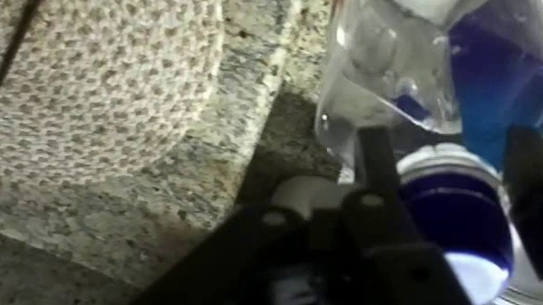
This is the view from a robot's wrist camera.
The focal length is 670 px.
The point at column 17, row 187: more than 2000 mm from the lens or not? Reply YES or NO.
NO

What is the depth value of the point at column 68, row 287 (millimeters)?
645

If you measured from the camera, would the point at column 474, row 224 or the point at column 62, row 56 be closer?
point at column 474, row 224

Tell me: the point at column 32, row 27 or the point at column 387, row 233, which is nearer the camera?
point at column 387, row 233

